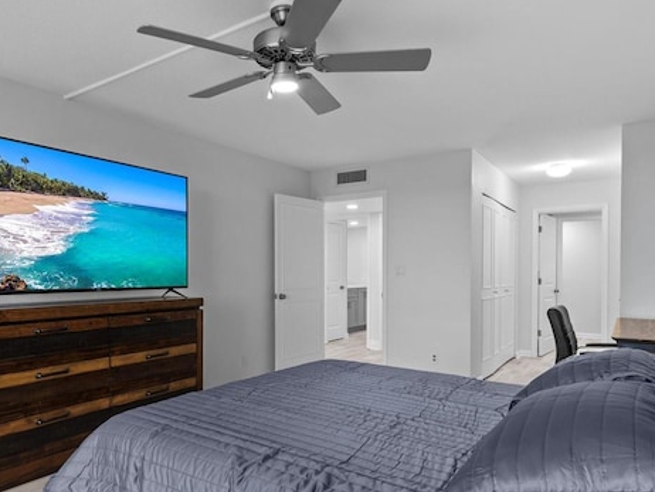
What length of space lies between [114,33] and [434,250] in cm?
376

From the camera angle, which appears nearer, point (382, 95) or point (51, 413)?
point (51, 413)

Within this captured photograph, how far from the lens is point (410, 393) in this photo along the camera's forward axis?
7.15 feet

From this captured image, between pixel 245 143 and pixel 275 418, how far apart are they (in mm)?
3494

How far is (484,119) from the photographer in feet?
13.6

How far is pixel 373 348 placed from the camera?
25.4ft

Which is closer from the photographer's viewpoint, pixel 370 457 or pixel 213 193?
pixel 370 457

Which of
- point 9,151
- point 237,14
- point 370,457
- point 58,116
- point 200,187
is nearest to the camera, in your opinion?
point 370,457

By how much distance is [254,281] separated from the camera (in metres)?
5.15

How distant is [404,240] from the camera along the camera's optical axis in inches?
215

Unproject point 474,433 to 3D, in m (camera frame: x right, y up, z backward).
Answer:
(0.50, -0.64, -1.66)

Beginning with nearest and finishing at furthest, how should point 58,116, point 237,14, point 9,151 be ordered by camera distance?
point 237,14
point 9,151
point 58,116

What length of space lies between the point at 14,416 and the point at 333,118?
311 cm

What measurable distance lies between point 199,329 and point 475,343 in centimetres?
296

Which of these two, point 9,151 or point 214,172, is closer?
point 9,151

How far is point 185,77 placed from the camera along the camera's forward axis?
10.2 feet

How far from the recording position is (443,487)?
1.26m

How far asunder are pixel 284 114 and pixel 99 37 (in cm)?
162

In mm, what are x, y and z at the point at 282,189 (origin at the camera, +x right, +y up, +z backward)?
(-542, 666, -5691)

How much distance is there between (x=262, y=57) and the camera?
89.6 inches

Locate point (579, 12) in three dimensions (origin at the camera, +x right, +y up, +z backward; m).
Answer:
(1.21, 1.13, -2.48)

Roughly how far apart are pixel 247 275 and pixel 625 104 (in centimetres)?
359

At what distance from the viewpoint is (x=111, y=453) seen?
1613 millimetres
